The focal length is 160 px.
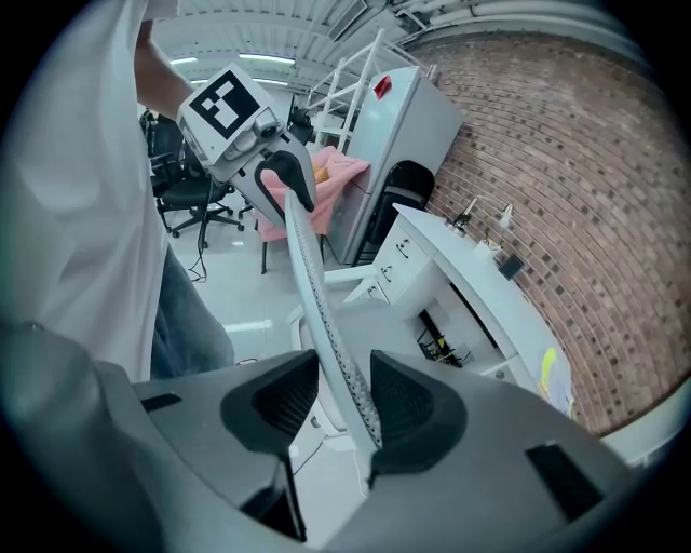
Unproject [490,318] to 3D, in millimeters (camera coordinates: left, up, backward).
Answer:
(-498, -158, -439)

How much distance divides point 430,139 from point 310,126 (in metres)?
1.134

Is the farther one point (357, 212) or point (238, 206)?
point (238, 206)

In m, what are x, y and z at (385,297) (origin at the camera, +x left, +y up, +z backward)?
(-0.253, -0.159, -0.988)

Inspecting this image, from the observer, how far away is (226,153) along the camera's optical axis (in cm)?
12.9

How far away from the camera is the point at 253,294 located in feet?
3.346

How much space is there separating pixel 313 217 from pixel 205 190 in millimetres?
914

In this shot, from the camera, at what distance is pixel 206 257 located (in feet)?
3.529

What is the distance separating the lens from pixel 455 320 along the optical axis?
987mm

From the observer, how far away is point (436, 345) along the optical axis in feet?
3.670

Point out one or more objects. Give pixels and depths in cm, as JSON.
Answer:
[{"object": "desk", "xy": [487, 287], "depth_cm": 52.2}]

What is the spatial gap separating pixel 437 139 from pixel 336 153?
2.600ft

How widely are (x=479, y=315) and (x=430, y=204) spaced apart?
3.503 feet

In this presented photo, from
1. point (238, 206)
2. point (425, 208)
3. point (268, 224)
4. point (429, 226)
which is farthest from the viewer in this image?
point (238, 206)

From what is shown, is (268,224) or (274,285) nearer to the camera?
(268,224)

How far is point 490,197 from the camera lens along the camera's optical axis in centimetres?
80.1

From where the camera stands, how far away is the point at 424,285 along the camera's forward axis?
2.954 feet

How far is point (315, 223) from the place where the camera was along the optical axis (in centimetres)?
113.5
